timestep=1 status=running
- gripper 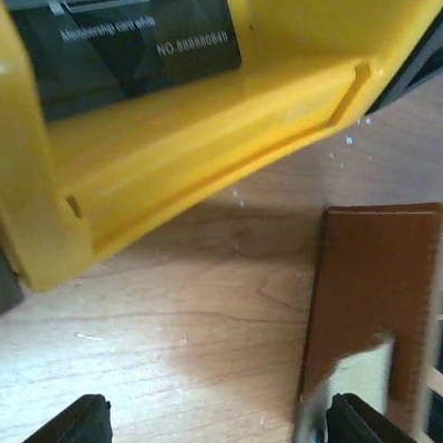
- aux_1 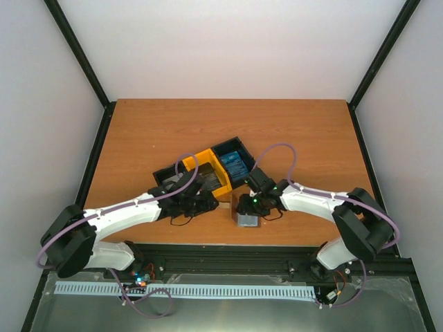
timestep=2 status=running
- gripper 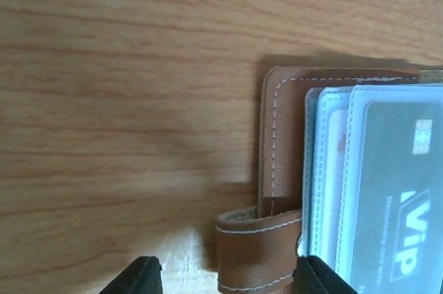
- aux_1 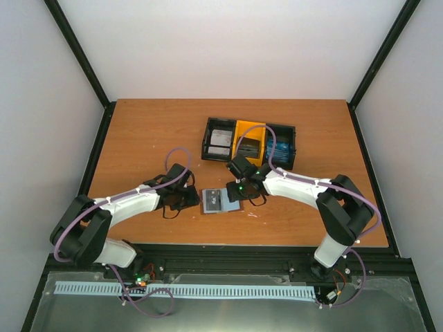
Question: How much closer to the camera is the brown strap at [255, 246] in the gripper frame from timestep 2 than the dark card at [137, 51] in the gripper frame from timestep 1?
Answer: 2.3cm

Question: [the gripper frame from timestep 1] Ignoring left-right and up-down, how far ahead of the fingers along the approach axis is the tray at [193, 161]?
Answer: 3.3cm

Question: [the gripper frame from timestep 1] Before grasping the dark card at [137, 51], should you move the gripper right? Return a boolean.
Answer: false

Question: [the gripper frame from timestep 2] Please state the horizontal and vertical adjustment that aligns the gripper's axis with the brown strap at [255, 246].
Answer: 0.7cm right, 0.2cm up

